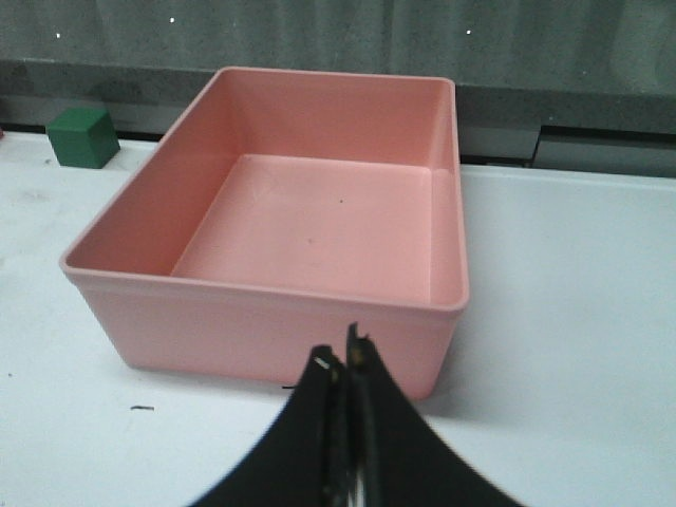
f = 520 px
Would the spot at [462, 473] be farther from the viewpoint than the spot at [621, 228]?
no
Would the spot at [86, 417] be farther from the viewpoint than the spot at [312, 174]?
no
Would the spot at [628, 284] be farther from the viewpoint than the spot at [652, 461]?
yes
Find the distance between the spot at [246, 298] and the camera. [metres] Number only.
0.296
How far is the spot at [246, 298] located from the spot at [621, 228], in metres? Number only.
0.381
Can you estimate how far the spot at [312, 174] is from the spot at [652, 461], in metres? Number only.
0.387
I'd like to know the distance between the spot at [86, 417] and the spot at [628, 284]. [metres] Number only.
0.427
